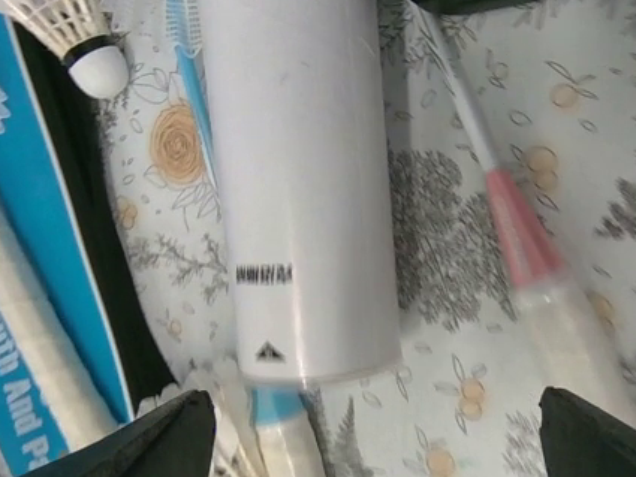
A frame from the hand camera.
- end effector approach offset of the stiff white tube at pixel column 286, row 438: 7 cm
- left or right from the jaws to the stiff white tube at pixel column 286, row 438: Left
